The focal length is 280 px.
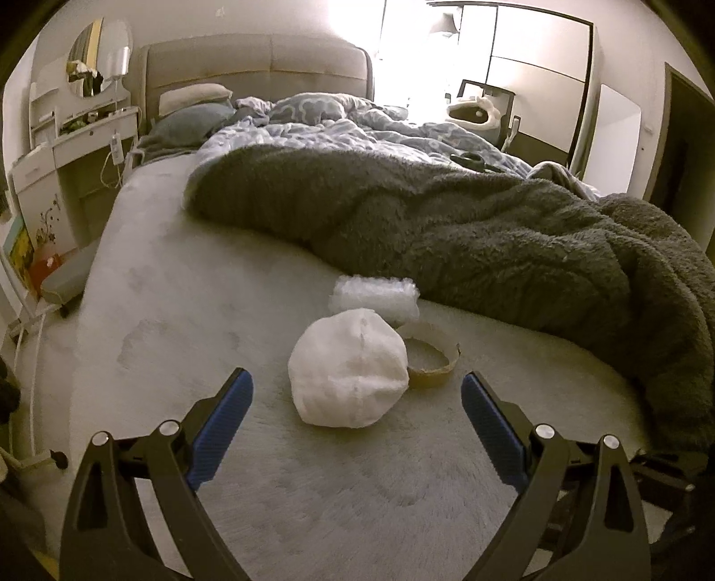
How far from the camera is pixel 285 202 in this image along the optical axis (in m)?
0.245

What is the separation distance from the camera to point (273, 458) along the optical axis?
12.5 centimetres

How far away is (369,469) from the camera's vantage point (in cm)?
12.6

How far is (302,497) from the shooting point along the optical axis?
0.361 ft

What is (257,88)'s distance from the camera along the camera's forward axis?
1.112m

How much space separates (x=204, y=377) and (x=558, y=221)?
15.61 inches

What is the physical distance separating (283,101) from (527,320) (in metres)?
1.310

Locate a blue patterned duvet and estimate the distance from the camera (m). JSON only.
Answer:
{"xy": [358, 130], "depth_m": 0.806}

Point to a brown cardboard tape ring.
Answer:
[431,355]

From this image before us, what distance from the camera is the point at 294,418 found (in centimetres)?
14.6

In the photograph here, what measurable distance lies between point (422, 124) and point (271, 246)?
1.109 meters

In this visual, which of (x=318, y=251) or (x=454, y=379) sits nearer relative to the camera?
(x=454, y=379)

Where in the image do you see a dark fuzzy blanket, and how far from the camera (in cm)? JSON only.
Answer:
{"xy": [492, 224], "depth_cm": 25.3}

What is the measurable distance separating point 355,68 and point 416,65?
2.052 feet

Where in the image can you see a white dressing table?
(67, 157)

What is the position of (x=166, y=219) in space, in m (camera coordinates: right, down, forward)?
(-0.276, -0.112, 0.322)

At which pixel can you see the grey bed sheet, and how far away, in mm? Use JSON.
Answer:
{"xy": [188, 313], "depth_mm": 197}

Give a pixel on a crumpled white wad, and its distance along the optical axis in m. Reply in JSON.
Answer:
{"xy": [349, 369], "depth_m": 0.136}

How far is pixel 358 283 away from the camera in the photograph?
8.18 inches

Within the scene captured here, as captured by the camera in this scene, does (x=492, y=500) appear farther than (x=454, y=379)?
No

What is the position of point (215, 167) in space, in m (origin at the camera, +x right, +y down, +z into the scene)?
(-0.158, -0.144, 0.256)

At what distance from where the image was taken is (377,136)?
3.193ft

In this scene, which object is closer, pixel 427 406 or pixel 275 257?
pixel 427 406
